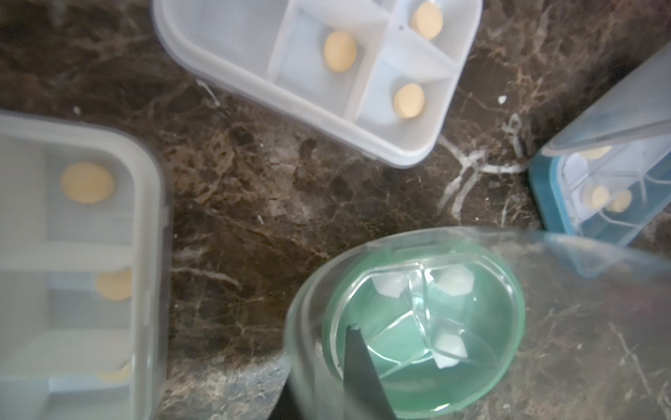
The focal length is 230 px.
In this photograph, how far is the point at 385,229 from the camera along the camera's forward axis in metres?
0.10

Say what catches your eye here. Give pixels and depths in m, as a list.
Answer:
- white rectangular pillbox (236,44): 0.072 m

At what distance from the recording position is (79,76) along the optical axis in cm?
7.1

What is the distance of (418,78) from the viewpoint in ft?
0.29

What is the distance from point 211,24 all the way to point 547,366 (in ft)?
0.77

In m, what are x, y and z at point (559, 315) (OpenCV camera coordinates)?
(0.137, 0.059, 0.141)

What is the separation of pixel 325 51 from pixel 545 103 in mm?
112

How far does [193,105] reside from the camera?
7.9cm

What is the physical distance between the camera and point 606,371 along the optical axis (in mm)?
160

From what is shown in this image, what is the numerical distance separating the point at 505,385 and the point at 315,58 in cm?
19.1

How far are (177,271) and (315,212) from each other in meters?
0.05

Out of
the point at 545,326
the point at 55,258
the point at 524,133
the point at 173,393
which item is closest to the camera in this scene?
the point at 55,258

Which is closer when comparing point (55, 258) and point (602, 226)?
point (55, 258)

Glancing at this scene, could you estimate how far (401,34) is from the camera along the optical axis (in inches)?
2.84

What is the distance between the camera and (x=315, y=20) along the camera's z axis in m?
0.08

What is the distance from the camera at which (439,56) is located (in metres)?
0.08

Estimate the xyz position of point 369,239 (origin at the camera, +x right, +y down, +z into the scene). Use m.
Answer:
(0.016, 0.012, 0.103)

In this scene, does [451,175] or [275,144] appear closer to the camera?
[275,144]
